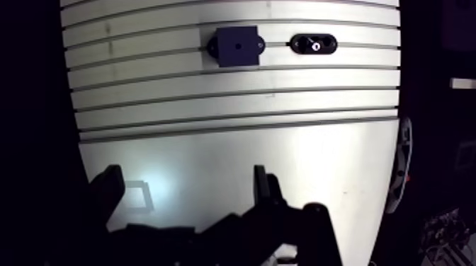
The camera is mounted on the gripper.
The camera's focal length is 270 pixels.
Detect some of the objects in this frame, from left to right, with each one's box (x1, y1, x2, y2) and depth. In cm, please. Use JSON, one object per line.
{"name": "black oval plastic part", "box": [206, 36, 266, 59], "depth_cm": 52.5}
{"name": "dark purple square block", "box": [216, 26, 260, 67], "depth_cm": 47.8}
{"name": "black oval plastic part", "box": [289, 34, 338, 54], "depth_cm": 52.5}
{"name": "gray curved plastic part", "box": [385, 117, 413, 214], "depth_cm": 60.1}

